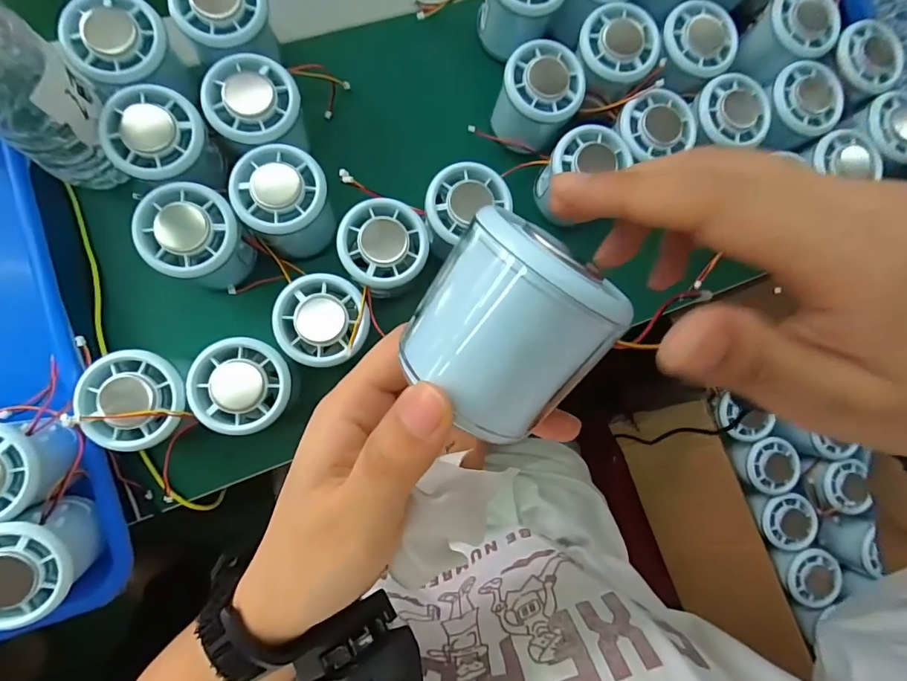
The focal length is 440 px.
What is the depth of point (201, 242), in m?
0.263
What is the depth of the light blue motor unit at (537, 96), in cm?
32.9
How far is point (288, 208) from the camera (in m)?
0.271
